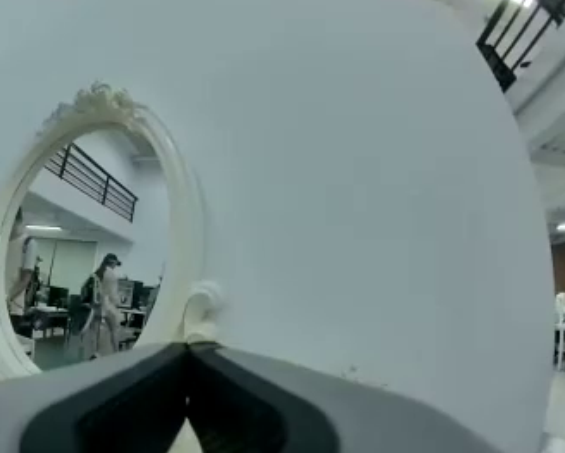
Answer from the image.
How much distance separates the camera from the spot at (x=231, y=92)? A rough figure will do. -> About 500 mm
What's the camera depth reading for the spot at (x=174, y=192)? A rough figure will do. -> About 415 mm
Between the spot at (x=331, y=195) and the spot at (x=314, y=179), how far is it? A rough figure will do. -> About 40 mm
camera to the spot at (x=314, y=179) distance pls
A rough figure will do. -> About 468 mm
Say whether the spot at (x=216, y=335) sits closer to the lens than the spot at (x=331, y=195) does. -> Yes
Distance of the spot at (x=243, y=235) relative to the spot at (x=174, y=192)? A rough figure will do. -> About 141 mm
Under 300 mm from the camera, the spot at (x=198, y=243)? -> No
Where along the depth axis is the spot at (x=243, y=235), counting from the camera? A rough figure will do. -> About 427 mm
